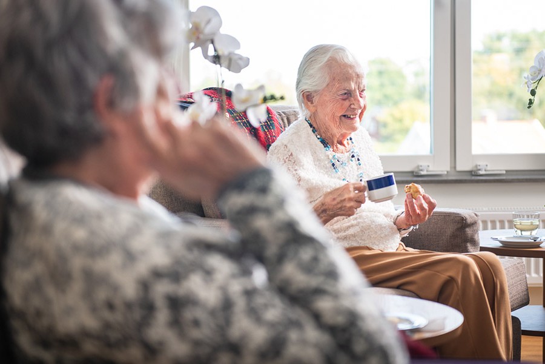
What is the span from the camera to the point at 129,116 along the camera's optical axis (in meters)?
0.69

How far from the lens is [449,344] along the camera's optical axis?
6.45ft

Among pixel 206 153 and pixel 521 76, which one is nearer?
pixel 206 153

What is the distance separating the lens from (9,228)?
0.68m

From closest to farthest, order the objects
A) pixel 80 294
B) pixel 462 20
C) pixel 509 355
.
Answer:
pixel 80 294
pixel 509 355
pixel 462 20

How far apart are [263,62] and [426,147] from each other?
112cm

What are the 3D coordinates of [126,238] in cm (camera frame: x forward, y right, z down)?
(62, -14, 5)

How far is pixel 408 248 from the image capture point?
2.55 m

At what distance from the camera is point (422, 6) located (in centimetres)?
396

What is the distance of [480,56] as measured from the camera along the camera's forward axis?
3.96m

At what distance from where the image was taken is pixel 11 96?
663 millimetres

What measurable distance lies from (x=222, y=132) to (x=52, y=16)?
0.21 m

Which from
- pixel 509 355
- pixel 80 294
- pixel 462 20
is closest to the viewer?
pixel 80 294

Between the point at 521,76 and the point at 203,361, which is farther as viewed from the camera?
the point at 521,76

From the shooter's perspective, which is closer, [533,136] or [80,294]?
[80,294]

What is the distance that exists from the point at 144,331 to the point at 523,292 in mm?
2368

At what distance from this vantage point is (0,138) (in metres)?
0.70

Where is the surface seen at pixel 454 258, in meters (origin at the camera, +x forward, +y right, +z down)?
(2.10, 0.58, 0.24)

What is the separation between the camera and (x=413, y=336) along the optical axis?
1292 mm

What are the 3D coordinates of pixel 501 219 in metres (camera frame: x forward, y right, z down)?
(3.83, 1.33, 0.22)

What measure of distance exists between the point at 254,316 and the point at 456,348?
1511mm

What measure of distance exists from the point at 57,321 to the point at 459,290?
165 centimetres

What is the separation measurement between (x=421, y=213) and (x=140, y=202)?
1.77 m
